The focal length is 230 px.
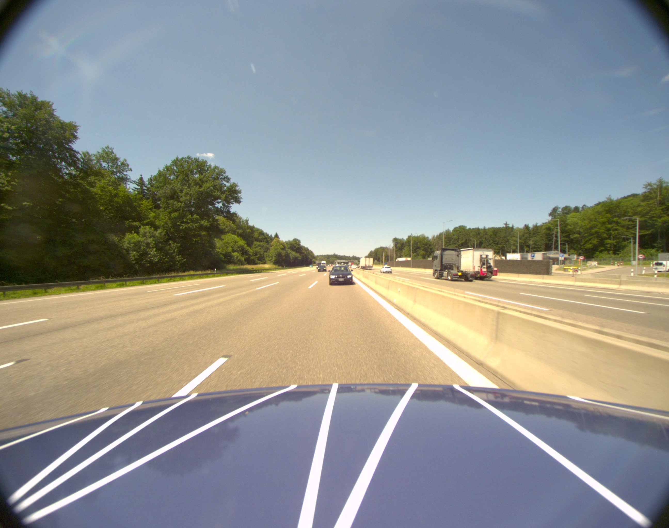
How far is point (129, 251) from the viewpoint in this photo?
118 ft

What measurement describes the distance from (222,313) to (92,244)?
3256 cm

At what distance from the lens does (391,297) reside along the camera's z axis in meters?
9.51

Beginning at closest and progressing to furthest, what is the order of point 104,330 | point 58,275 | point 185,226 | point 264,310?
point 104,330
point 264,310
point 58,275
point 185,226

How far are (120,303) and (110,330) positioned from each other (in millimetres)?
6555

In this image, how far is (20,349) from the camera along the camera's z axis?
16.7ft

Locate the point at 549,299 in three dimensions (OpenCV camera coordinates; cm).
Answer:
(1183, 183, 1301)

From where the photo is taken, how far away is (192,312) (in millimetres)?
8706

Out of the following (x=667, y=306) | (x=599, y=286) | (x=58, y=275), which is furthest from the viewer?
(x=58, y=275)

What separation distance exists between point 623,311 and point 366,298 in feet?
35.0

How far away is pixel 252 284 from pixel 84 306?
36.2ft

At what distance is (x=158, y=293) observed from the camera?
16.0 m

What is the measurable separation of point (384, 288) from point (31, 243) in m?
36.5

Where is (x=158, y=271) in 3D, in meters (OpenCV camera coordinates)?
(-29.28, 0.78, 38.78)

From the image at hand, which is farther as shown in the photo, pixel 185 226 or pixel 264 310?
pixel 185 226

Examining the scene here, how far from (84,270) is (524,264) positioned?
60.9m

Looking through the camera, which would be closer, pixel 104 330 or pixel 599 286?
pixel 104 330

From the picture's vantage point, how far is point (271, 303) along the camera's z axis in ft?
33.8

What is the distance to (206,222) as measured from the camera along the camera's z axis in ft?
146

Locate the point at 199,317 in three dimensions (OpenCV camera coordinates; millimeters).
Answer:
(-4572, 1706, 7874)

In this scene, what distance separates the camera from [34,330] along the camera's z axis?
267 inches

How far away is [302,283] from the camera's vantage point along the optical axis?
2111 cm

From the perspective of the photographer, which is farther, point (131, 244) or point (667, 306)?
point (131, 244)
